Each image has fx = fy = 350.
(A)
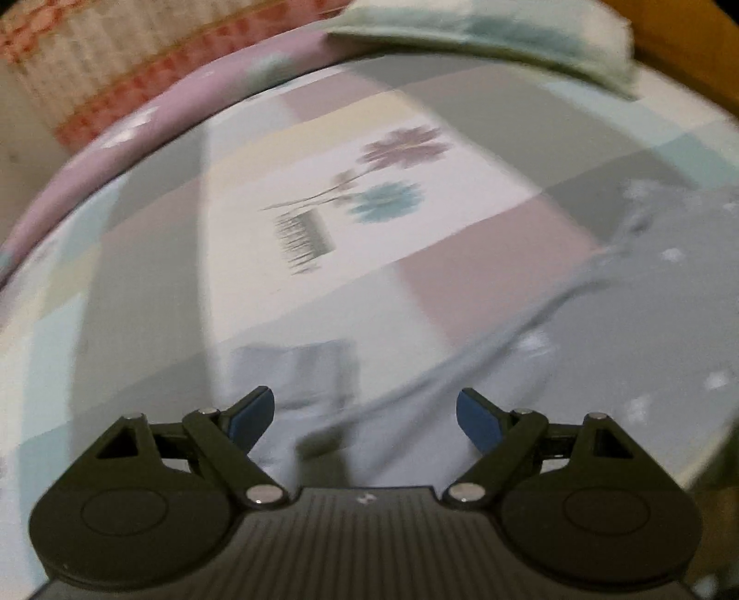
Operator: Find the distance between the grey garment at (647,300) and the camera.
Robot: 21.2 centimetres.
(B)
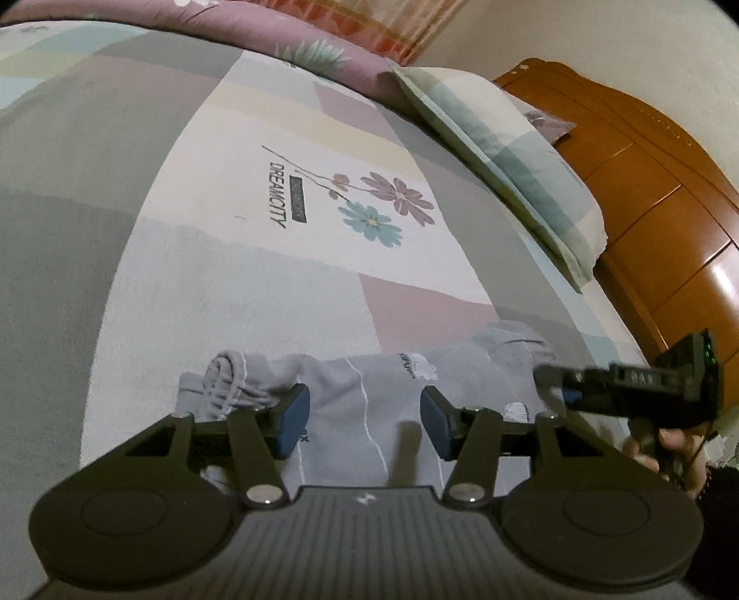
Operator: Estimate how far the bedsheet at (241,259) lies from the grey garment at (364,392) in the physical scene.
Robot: 11.9 centimetres.
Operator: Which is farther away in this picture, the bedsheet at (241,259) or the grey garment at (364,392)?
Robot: The bedsheet.
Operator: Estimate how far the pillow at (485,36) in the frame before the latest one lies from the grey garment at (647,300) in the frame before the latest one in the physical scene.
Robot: 62.1 centimetres.
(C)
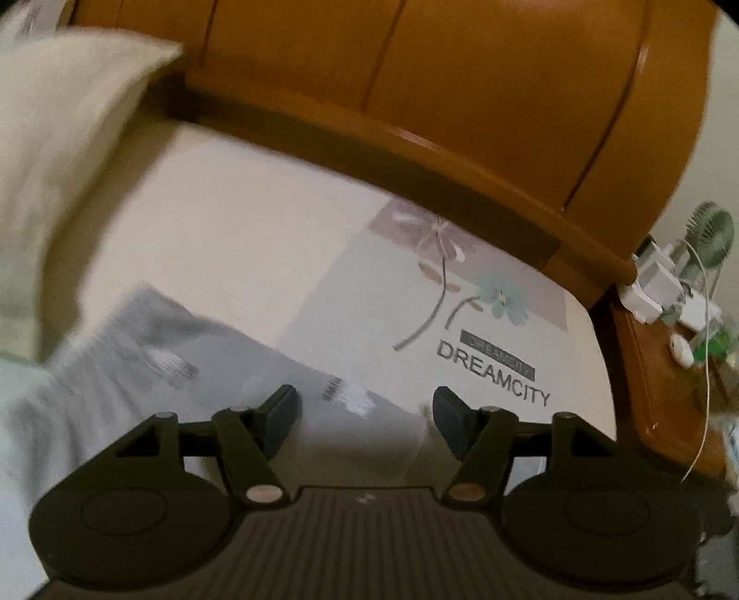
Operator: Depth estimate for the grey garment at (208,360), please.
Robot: 16.9 centimetres.
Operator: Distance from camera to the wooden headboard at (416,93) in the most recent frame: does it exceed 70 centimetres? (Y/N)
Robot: N.
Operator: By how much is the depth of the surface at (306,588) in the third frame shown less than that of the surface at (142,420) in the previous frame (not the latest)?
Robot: 8.5 centimetres.
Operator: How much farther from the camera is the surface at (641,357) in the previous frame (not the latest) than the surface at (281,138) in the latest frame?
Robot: 29.6 centimetres.
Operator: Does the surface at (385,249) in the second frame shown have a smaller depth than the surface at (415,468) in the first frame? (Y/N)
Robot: N.
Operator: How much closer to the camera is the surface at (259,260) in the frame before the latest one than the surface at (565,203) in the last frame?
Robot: 11.2 centimetres.
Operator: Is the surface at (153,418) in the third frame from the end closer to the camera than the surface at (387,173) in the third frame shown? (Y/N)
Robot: Y.
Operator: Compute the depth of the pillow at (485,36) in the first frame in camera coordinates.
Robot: 50.3 centimetres.
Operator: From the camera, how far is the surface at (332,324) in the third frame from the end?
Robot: 27.2 centimetres.
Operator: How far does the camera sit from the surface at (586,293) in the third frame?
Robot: 38.8 centimetres.
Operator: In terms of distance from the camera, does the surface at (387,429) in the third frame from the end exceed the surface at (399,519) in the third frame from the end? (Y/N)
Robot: Y.
